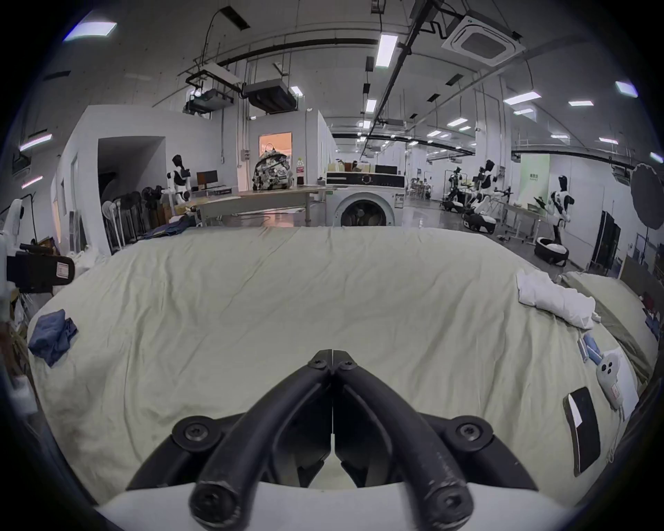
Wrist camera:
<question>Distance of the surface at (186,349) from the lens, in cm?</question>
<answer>25.5 centimetres.</answer>
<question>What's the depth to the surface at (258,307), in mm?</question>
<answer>370 millimetres.</answer>
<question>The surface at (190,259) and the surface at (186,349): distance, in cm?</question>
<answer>42.8 centimetres.</answer>
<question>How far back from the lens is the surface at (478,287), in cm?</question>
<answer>41.4 centimetres.</answer>
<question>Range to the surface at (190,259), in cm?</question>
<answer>56.7 centimetres.</answer>
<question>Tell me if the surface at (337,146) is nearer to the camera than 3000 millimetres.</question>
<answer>Nope.</answer>
